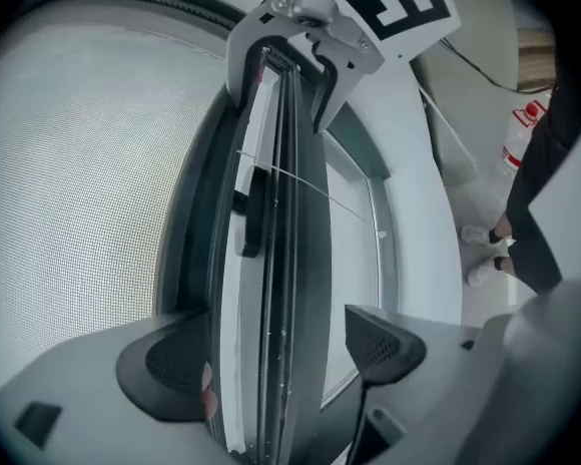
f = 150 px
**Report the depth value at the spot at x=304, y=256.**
16.3 cm from the camera.

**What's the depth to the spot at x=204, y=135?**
I'd say 8.7 cm.

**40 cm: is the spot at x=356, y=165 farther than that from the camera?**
yes

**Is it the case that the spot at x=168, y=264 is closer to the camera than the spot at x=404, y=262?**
yes

